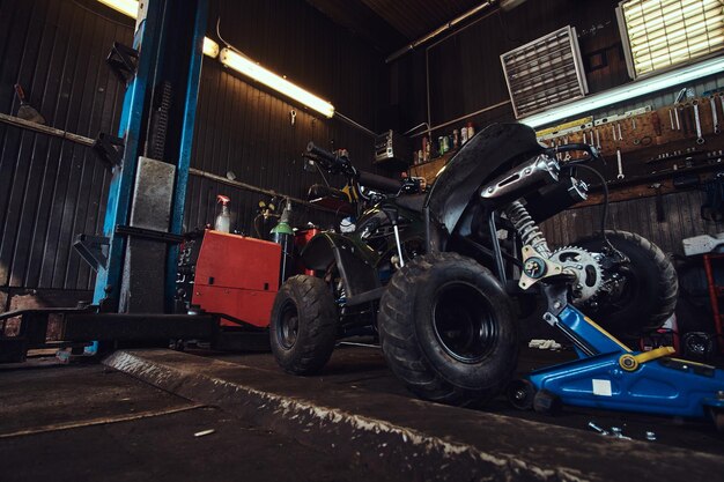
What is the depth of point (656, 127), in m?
4.352
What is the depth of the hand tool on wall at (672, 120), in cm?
428.1
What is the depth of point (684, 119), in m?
4.191
